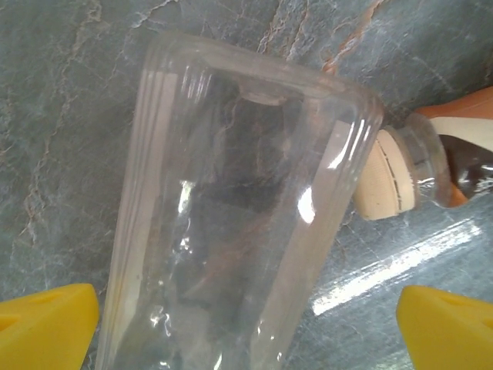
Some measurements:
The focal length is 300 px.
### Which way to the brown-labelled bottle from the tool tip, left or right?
Hmm, right.

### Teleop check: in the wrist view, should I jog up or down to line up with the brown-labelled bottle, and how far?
Jog 0.038 m up.

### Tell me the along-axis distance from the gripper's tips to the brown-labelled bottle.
About 0.021 m, forward only.

